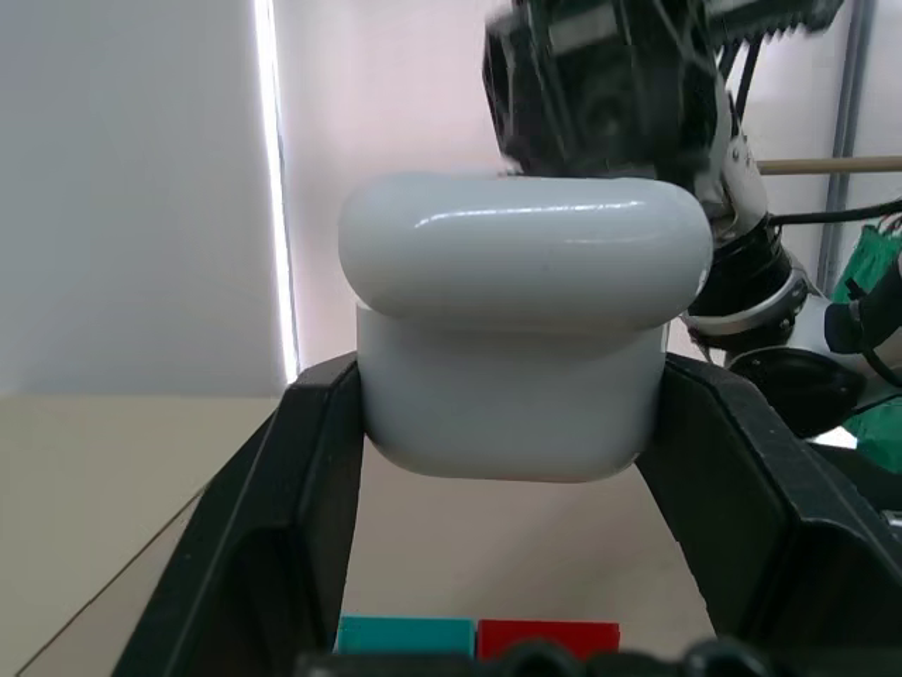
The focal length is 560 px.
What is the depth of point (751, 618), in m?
0.065
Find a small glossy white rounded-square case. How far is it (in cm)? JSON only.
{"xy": [522, 323], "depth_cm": 7.7}
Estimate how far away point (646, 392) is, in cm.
8.7
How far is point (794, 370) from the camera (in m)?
0.309
